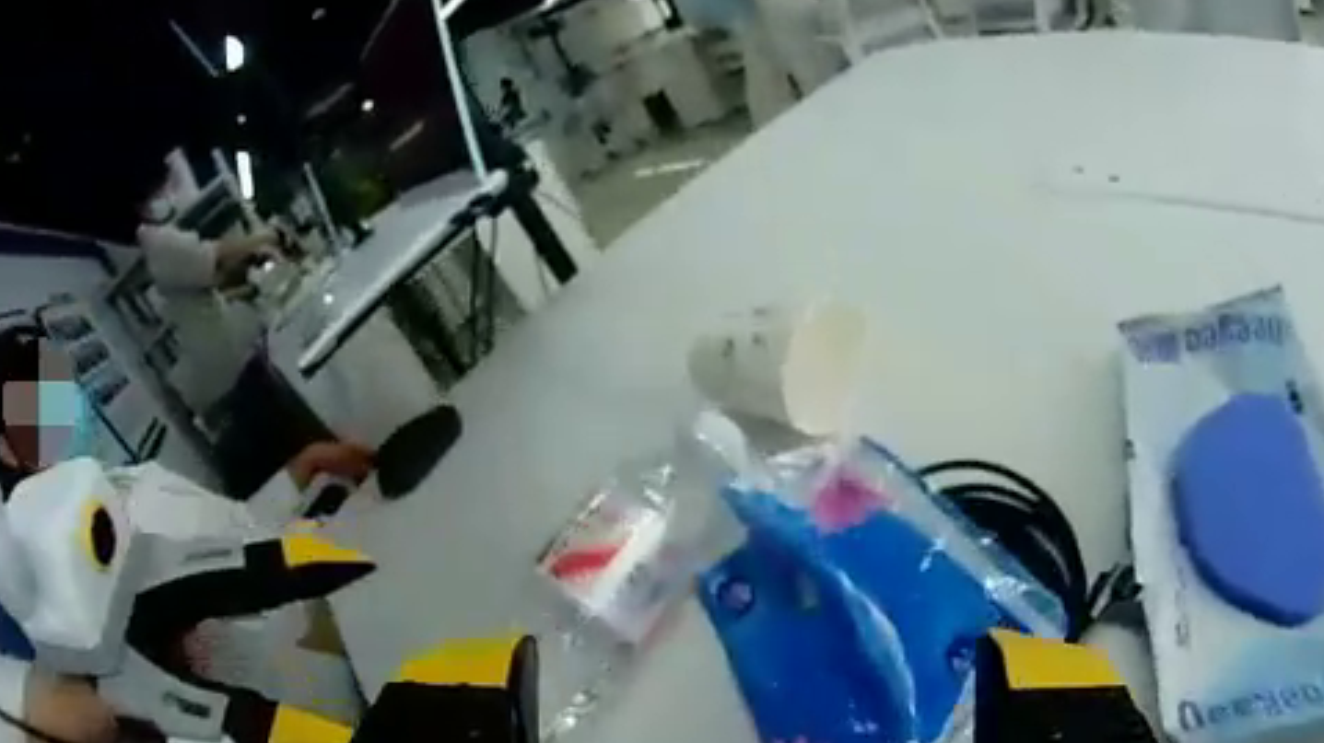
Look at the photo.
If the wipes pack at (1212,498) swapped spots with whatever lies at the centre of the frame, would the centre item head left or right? Right.
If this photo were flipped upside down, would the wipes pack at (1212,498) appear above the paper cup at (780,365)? Yes.
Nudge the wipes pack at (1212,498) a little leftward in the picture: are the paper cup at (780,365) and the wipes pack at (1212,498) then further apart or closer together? Closer together.
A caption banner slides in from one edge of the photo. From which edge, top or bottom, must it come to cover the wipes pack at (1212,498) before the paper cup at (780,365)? Bottom.
